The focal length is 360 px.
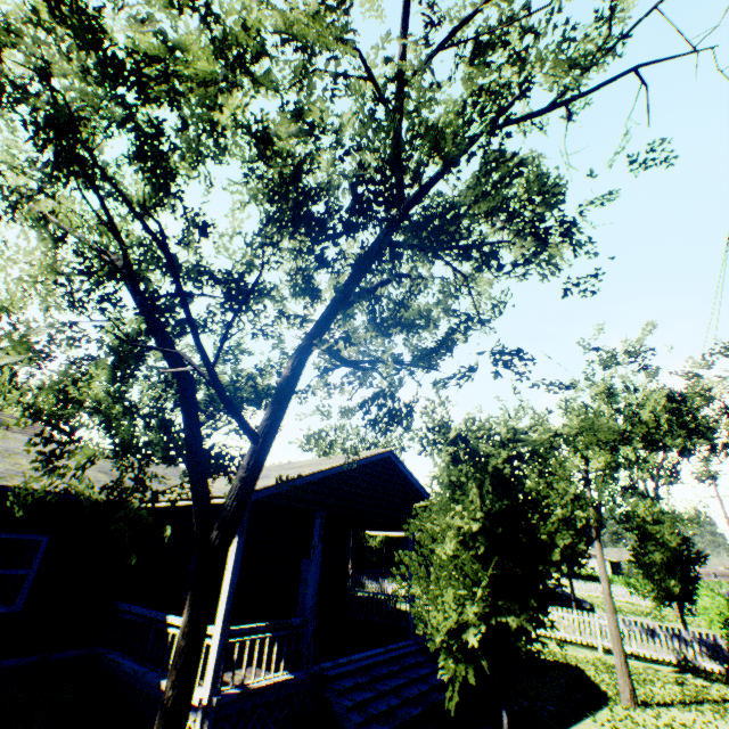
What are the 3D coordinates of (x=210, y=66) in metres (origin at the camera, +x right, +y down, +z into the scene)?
(-0.88, -1.70, 2.08)

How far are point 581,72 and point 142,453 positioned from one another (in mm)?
4980

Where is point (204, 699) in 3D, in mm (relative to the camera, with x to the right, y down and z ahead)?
(-2900, 6079, 6605)

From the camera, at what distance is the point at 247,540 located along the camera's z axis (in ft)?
44.1

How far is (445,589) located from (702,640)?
16.1 m

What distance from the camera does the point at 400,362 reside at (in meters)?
4.46

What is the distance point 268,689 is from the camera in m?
7.61

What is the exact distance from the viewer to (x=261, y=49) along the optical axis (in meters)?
1.91

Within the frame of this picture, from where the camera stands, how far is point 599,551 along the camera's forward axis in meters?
12.3

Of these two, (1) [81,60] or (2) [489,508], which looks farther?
(2) [489,508]

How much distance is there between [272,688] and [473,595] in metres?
5.03

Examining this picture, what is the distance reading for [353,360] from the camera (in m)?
4.12

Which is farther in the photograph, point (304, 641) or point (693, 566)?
point (693, 566)

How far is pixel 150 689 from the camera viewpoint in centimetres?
768

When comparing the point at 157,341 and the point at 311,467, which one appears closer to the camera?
the point at 157,341

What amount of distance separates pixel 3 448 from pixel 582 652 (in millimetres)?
23018

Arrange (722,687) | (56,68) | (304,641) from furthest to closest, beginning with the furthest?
(722,687) > (304,641) > (56,68)

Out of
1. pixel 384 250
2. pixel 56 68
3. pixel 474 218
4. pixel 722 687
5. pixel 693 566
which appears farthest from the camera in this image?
pixel 693 566

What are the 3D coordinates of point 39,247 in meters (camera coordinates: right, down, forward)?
(-3.35, -1.20, 3.75)

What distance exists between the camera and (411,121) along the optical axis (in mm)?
2617

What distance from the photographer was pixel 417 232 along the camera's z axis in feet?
10.8

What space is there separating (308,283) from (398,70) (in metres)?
1.86

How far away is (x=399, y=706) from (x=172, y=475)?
10.9 meters
